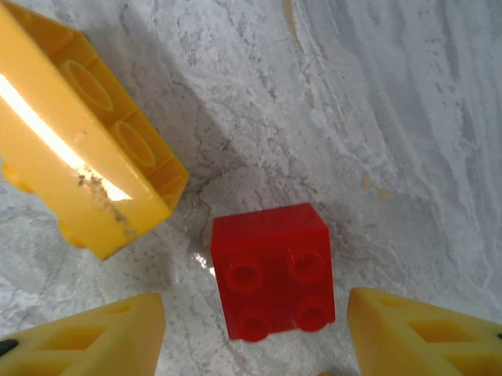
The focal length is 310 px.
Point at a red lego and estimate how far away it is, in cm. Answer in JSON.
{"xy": [271, 254], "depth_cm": 8.1}
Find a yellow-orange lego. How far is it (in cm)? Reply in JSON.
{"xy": [81, 148], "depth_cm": 5.7}
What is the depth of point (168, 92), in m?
0.085
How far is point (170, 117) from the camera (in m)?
0.087
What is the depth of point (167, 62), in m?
0.082
